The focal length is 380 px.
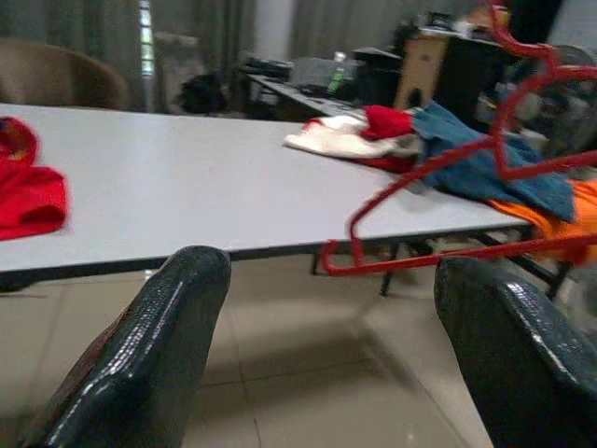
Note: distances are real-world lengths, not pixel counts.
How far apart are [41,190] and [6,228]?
0.10 meters

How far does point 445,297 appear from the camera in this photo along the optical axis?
0.314ft

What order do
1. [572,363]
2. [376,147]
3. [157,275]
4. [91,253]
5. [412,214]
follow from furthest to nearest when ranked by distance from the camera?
1. [376,147]
2. [412,214]
3. [91,253]
4. [157,275]
5. [572,363]

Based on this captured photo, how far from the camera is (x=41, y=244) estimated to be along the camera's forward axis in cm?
42.4

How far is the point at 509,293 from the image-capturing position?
0.07 meters

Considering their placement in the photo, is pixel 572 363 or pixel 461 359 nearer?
pixel 572 363

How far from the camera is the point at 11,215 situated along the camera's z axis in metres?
0.43

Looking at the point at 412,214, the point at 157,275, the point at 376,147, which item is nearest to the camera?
the point at 157,275

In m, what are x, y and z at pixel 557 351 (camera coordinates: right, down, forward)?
(0.042, 0.021, 0.062)

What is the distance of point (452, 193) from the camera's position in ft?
2.54

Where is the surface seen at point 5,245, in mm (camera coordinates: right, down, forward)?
(-327, 24, 414)

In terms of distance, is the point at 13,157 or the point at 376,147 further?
the point at 376,147

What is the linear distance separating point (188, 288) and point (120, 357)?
1.9 cm

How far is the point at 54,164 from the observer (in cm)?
63.4

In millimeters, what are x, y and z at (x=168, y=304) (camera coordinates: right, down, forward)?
(-24, 15, 68)

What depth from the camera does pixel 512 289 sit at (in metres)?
0.07

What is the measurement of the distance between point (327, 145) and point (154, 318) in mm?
892

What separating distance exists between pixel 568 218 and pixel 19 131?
936 mm

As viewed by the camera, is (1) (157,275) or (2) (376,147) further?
(2) (376,147)

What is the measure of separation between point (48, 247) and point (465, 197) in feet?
2.34

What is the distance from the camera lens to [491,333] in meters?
0.07

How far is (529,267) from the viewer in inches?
42.74

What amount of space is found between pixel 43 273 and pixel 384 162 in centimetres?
68.7
